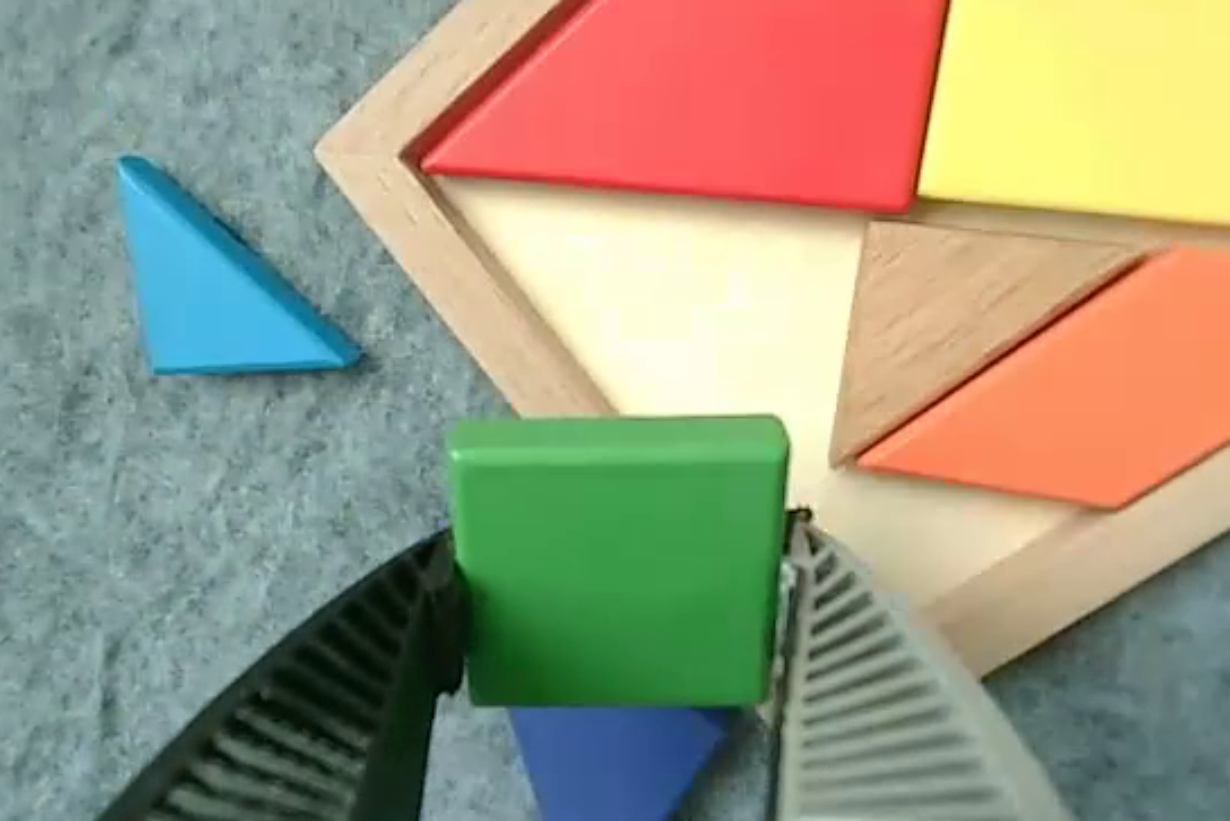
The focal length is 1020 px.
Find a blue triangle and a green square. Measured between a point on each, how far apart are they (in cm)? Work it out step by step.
Blue triangle: at (218, 310), depth: about 16.1 cm
Green square: at (620, 541), depth: about 11.5 cm
Offset across the image: about 6.7 cm
Depth offset = 16.1 - 11.5 = 4.6 cm
Distance = sqrt(offset across the image^2 + depth offset^2) = sqrt(6.7^2 + 4.6^2) = 8.1 cm
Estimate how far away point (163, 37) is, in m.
0.163
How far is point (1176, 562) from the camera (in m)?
0.147
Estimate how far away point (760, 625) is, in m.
0.118
